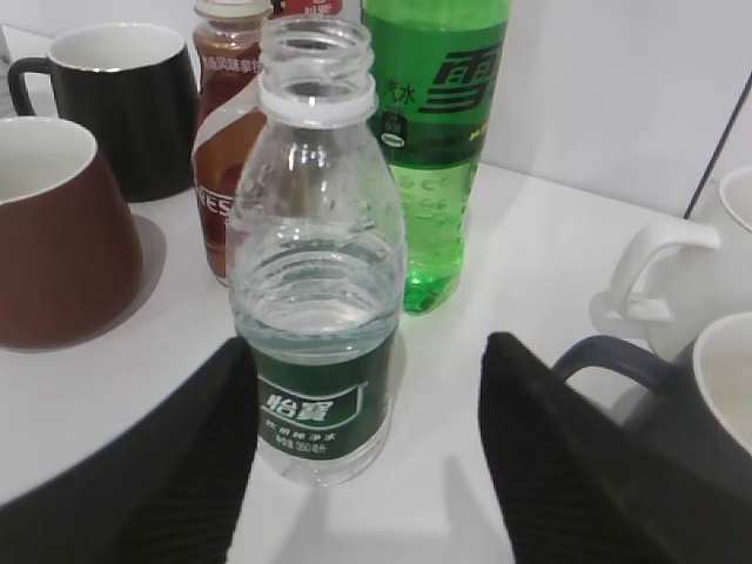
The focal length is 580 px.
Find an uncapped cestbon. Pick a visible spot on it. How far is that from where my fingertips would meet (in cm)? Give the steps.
Where the fingertips would meet: at (373, 381), depth ~ 12.1 cm
Uncapped cestbon: at (316, 259), depth ~ 15.6 cm
Ahead = object depth - fingertip depth = 15.6 - 12.1 = 3.5 cm
Right of the fingertips ~ -1.6 cm
Down from the fingertips ~ -2.6 cm
Total distance = sqrt(ahead**2 + right**2 + down**2) = sqrt(3.5**2 + (-1.6)**2 + (-2.6)**2) = 4.6 cm
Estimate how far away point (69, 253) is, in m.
0.25
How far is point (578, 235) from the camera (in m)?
0.37
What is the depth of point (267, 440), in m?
0.20
